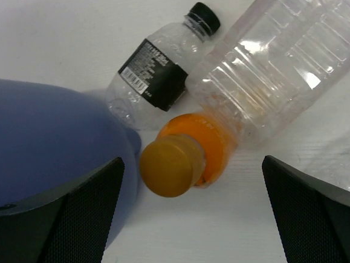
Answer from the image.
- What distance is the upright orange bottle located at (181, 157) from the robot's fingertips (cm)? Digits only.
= 0.7
